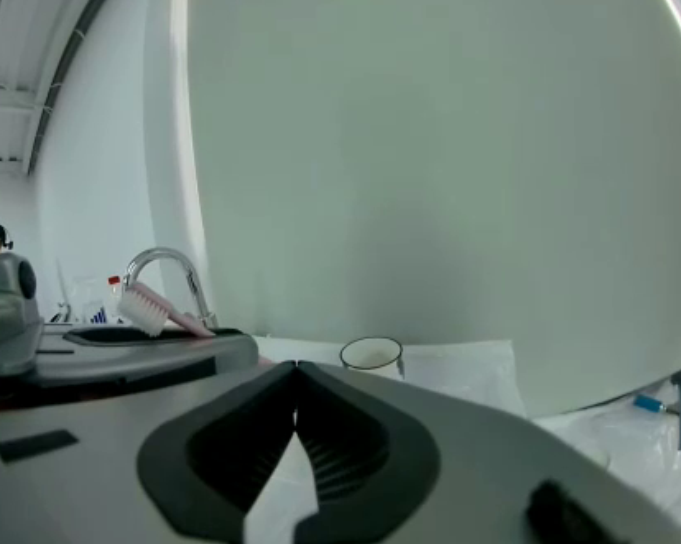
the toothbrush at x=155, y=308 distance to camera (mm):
94
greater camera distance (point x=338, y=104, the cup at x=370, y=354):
point x=338, y=104
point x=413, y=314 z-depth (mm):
564
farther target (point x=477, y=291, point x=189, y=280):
point x=477, y=291
